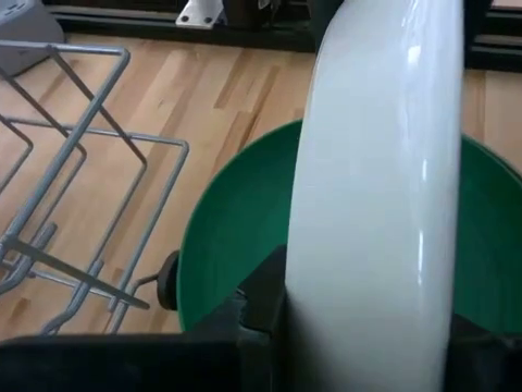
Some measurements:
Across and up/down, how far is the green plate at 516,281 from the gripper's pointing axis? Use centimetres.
It's 14.4 cm to the right and 7.5 cm down.

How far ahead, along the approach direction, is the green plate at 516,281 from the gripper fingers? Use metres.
Roughly 0.104 m ahead of the tips.

